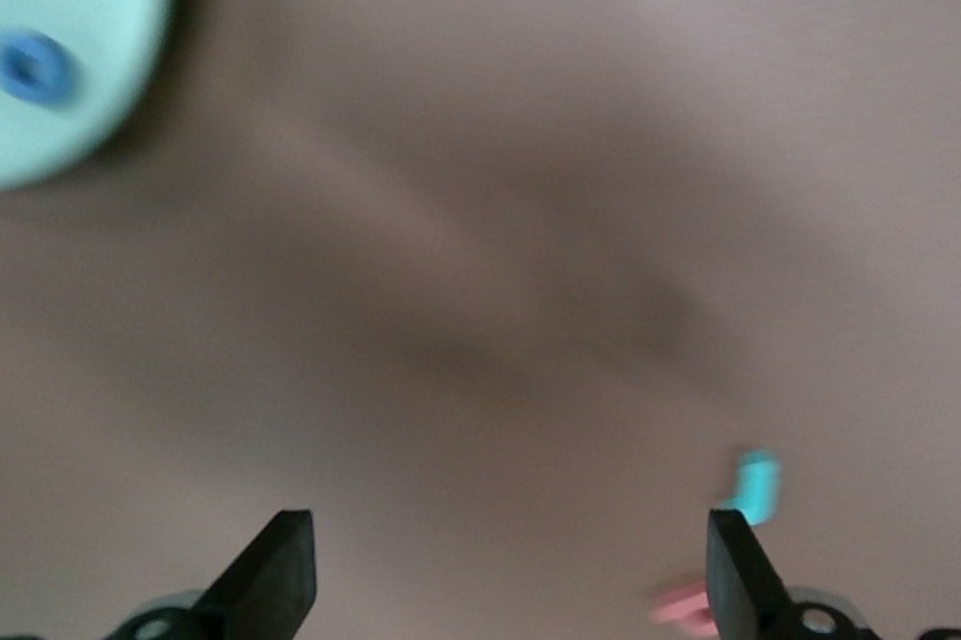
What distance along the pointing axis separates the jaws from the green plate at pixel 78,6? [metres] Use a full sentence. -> The remaining forward travel before the fingers are even with the green plate at pixel 78,6 is 0.078 metres.
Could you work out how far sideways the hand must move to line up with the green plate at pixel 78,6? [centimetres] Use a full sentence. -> To line the gripper up with the green plate at pixel 78,6, it needs to move 15.6 centimetres to the left.
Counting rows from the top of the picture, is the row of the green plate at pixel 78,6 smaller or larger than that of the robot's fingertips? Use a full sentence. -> The row number is smaller for the green plate at pixel 78,6.
